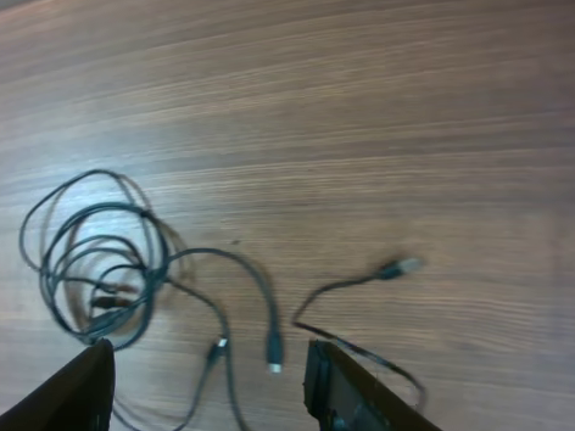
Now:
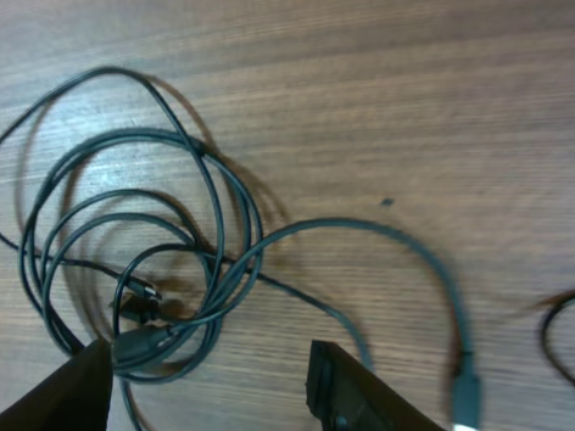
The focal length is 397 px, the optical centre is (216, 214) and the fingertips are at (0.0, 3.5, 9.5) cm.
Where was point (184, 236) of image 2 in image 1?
[133, 261]
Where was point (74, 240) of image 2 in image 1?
[72, 263]
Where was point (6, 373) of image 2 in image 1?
[22, 352]
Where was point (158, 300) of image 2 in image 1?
[116, 298]
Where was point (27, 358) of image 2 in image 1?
[37, 342]
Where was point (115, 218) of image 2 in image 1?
[95, 251]
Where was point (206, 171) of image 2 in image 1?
[144, 225]
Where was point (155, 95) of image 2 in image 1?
[120, 185]
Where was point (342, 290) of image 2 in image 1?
[214, 291]
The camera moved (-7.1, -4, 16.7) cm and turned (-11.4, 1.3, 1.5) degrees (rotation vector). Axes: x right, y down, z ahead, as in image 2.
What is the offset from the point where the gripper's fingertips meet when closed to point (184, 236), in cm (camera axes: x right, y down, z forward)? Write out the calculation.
Match in image 1: (133, 261)
Lens distortion: small
Without the rotation = (133, 261) rotated by (11.4, -1.3, -1.5) degrees = (124, 184)
Parallax in x = 124 - 184 = -60 px
Pixels from centre = 124 - 216 = -92 px
Depth = (focal length × move right - pixels from centre × move ahead) / parallax = (397 × (-7.1) - (-92) × 16.7) / (-60) = (-2818.7 - (-1536.4)) / (-60) = -1282.3 / (-60) = 21.4 cm
Right of the camera = (x - centre x) × depth / focal length = (184 - 216) × 21.4 / 397 = -1.7 cm
Down from the camera = (y - centre y) × depth / focal length = (236 - 214) × 21.4 / 397 = 1.2 cm
From the fingertips = (right, down, depth) - fingertips = (-1.7, 1.2, 21.4) - (0.0, 3.5, 9.5) = (-1.7, -2.3, 11.9) cm
Between the fingers? no
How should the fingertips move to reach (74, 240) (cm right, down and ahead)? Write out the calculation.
Match in image 1: (72, 263)
Lens distortion: small
Without the rotation = (72, 263) rotated by (11.4, -1.3, -1.5) degrees = (63, 188)
Parallax in y = 188 - 240 = -52 px
Pixels from centre = 188 - 214 = -26 px
Depth = (focal length × move down - pixels from centre × move ahead) / parallax = (397 × (-4) - (-26) × 16.7) / (-52) = (-1588 - (-434.2)) / (-52) = -1153.8 / (-52) = 22.2 cm
Right of the camera = (x - centre x) × depth / focal length = (74 - 216) × 22.2 / 397 = -7.9 cm
Down from the camera = (y - centre y) × depth / focal length = (240 - 214) × 22.2 / 397 = 1.5 cm
From the fingertips = (right, down, depth) - fingertips = (-7.9, 1.5, 22.2) - (0.0, 3.5, 9.5) = (-7.9, -2.0, 12.7) cm
Between the fingers? no
